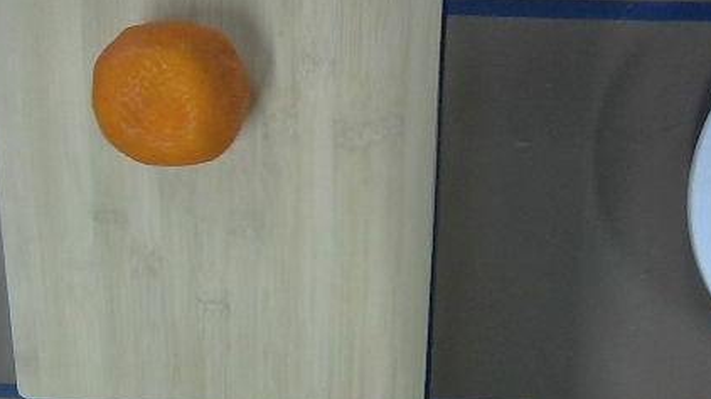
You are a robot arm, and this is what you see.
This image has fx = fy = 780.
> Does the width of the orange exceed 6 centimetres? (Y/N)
Y
